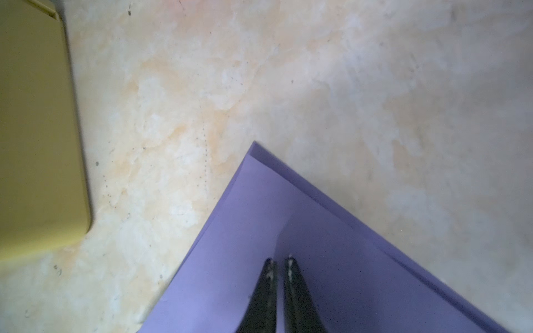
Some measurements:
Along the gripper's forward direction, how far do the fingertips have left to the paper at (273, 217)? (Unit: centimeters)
The paper at (273, 217) is 1.6 centimeters ahead.
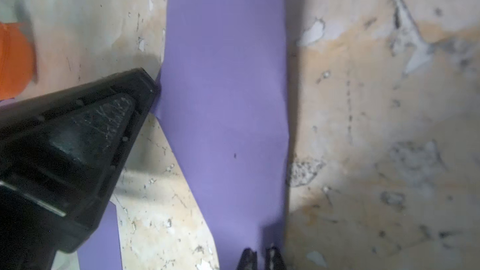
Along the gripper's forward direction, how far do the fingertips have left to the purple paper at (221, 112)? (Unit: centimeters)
The purple paper at (221, 112) is 3.3 centimeters ahead.
